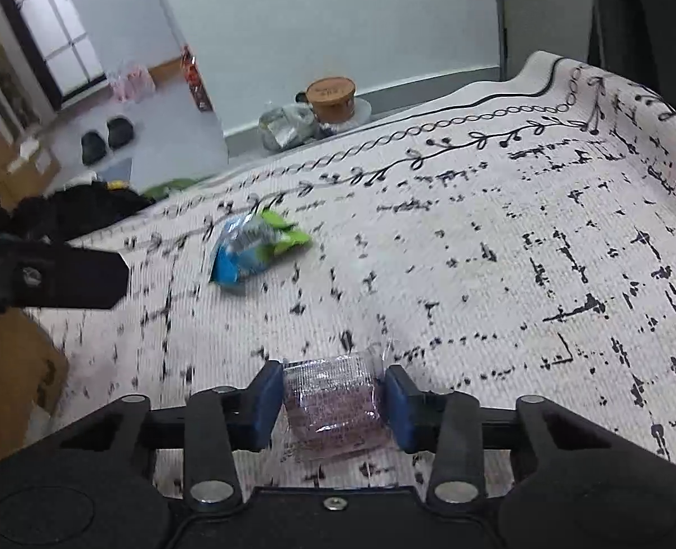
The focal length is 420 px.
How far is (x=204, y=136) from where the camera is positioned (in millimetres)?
1401

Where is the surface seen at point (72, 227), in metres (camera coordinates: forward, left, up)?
(0.864, 0.647, 0.112)

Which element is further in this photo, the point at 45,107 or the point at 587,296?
the point at 45,107

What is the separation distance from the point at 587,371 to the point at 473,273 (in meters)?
0.07

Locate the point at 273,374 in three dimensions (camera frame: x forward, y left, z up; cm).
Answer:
(12.1, 1.9, -3.0)

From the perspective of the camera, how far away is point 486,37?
3.614ft

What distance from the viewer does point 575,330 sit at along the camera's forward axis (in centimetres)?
15.5

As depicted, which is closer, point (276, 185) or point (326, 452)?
point (326, 452)

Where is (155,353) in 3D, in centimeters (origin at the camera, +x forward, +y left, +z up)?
(21.3, 10.1, -4.4)

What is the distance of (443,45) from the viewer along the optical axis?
111.3 centimetres

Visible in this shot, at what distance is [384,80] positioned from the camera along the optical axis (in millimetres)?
1188

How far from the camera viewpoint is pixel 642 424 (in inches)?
4.83

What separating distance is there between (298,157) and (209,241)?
9.0 centimetres

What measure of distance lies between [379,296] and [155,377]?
0.411ft

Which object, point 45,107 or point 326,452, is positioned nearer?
point 326,452

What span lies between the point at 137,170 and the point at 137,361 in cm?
139.2

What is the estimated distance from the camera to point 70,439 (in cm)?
6.7

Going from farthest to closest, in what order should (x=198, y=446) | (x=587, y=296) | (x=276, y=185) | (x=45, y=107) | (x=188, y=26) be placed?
(x=45, y=107)
(x=188, y=26)
(x=276, y=185)
(x=587, y=296)
(x=198, y=446)

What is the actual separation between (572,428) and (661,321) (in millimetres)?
115

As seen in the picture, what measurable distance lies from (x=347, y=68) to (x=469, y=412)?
1241mm

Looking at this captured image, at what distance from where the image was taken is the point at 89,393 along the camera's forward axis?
209 mm

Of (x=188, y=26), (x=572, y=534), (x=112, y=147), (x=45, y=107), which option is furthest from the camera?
(x=45, y=107)

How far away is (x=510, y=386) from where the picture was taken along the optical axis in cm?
14.7
